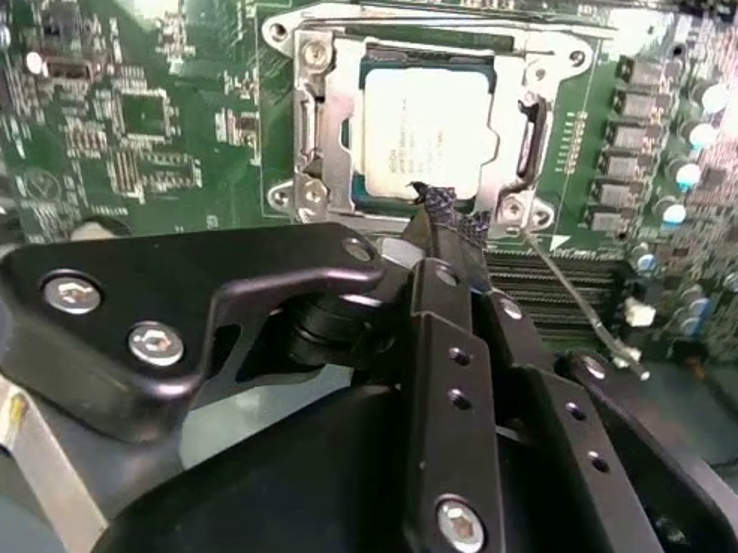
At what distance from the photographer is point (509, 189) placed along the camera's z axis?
8.09 inches

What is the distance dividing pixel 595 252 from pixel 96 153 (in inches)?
7.19

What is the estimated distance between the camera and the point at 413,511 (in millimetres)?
61

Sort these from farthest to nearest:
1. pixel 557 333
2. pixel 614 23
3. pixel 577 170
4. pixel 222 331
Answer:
pixel 557 333, pixel 577 170, pixel 614 23, pixel 222 331

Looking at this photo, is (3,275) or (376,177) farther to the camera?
(376,177)

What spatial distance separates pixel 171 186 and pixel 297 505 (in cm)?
17.0

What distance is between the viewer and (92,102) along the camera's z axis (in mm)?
199

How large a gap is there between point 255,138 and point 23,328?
14.5 centimetres

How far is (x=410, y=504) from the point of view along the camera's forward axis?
0.204ft

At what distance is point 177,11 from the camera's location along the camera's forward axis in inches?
7.19

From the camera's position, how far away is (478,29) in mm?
180

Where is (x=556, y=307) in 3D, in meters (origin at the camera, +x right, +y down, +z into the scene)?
(0.074, 0.012, 0.232)

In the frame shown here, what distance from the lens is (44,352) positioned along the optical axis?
6.8 centimetres

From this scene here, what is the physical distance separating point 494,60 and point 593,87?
3.6cm

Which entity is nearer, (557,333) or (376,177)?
(376,177)

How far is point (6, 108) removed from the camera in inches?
7.89

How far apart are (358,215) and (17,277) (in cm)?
14.6

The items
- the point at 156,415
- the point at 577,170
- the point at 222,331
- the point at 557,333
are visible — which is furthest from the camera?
the point at 557,333

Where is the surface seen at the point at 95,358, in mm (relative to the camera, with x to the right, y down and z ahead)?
(-30, 9, 67)

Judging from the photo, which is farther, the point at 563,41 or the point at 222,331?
the point at 563,41

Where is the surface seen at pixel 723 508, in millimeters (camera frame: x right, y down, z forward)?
(54, 36, 88)

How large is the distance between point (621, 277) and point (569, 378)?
0.390 feet

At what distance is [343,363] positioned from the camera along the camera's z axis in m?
0.113
